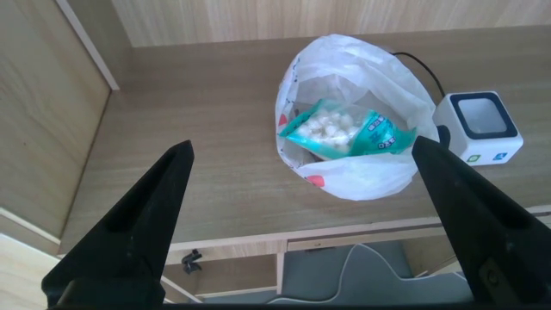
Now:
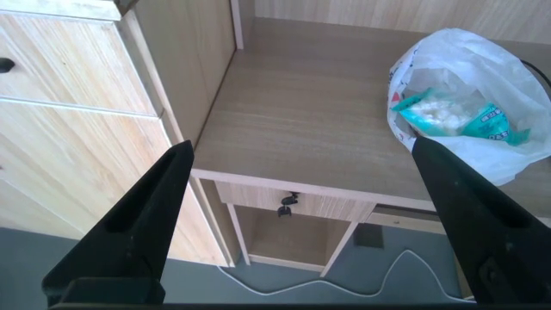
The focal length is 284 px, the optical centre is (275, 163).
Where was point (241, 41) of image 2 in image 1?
[114, 82]
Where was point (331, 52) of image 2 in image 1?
[218, 75]
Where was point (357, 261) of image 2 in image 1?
[311, 268]
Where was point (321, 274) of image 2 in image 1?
[277, 291]
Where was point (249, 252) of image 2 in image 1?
[195, 294]
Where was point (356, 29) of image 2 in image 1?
[245, 44]
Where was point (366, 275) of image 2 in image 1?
[322, 280]
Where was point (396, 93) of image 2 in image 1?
[283, 115]
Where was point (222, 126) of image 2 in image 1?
[98, 190]
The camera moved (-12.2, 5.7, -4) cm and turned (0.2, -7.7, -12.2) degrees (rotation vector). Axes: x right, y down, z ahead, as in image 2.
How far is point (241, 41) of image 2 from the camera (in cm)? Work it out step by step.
Same point in image 1: (114, 82)
Lens distortion: small
Corrected for the turn = (114, 82) rotated by (-0.2, 7.7, 12.2) degrees = (180, 61)
Disparity in x = 180 − 241 = -61 px
Pixels from centre = 180 − 275 = -95 px
Depth = (focal length × move right − pixels from centre × move ahead) / disparity = (284 × (-12.2) − (-95) × (-4)) / (-61) = (-3464.8 − 380) / (-61) = -3844.8 / (-61) = 63.0 cm
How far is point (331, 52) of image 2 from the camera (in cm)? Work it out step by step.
Same point in image 1: (218, 75)
Lens distortion: small
Corrected for the turn = (218, 75) rotated by (-0.2, 7.7, 12.2) degrees = (276, 71)
Disparity in x = 276 − 331 = -55 px
Pixels from centre = 276 − 275 = 1 px
Depth = (focal length × move right − pixels from centre × move ahead) / disparity = (284 × (-12.2) − 1 × (-4)) / (-55) = (-3464.8 − (-4)) / (-55) = -3460.8 / (-55) = 62.9 cm
